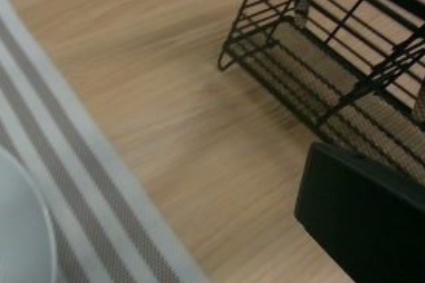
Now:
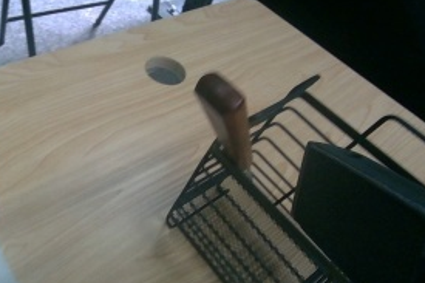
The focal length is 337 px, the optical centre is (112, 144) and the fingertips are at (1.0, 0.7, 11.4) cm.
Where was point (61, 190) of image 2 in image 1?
[116, 40]
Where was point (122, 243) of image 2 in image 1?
[177, 80]
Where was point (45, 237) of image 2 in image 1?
[105, 72]
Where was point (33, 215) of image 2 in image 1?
[92, 57]
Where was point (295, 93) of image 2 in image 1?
out of view
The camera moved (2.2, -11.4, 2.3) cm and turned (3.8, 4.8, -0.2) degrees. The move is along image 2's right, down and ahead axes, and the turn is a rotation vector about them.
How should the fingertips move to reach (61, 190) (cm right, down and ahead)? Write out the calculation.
In image 1: (116, 40)
Lens distortion: small
With the camera's turn undone = (116, 40) rotated by (-3.8, -4.8, 0.2) degrees = (88, 64)
Shift in y = 64 - 190 = -126 px
Pixels from centre = 64 - 144 = -80 px
Depth = (focal length × move down - pixels from centre × move ahead) / shift = (337 × (-11.4) - (-80) × 2.3) / (-126) = (-3841.8 - (-184)) / (-126) = -3657.8 / (-126) = 29.0 cm
Right of the camera = (x - centre x) × depth / focal length = (61 - 112) × 29.0 / 337 = -4.4 cm
Down from the camera = (y - centre y) × depth / focal length = (190 - 144) × 29.0 / 337 = 4.0 cm
From the fingertips = (right, down, depth) - fingertips = (-4.4, 4.0, 29.0) - (1.0, 0.7, 11.4) = (-5.4, 3.3, 17.6) cm
Between the fingers? no
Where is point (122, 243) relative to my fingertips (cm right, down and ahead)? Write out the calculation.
In image 1: (177, 80)
Lens distortion: small
With the camera's turn undone = (177, 80) rotated by (-3.8, -4.8, 0.2) degrees = (148, 104)
Shift in y = 104 - 243 = -139 px
Pixels from centre = 104 - 144 = -40 px
Depth = (focal length × move down - pixels from centre × move ahead) / shift = (337 × (-11.4) - (-40) × 2.3) / (-139) = (-3841.8 - (-92)) / (-139) = -3749.8 / (-139) = 27.0 cm
Right of the camera = (x - centre x) × depth / focal length = (122 - 112) × 27.0 / 337 = 0.8 cm
Down from the camera = (y - centre y) × depth / focal length = (243 - 144) × 27.0 / 337 = 7.9 cm
From the fingertips = (right, down, depth) - fingertips = (0.8, 7.9, 27.0) - (1.0, 0.7, 11.4) = (-0.2, 7.2, 15.6) cm
Between the fingers? no
